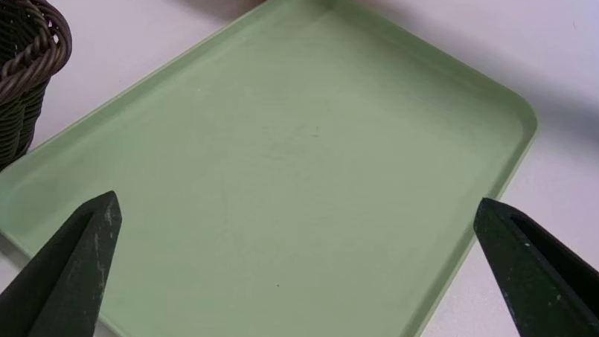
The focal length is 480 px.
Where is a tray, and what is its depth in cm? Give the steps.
Location: (303, 153)
Edges: (98, 108), (435, 304)
Size in the image = √((435 - 98)² + (304 - 108)²) = 390 px
Physical size ≈ 27.3 cm
Distance = focal length × physical size / size in the image = 480 × 27.3 / 390 = 33.6 cm
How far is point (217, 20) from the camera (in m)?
0.447
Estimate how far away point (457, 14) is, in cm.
50.9
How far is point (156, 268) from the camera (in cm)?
29.9
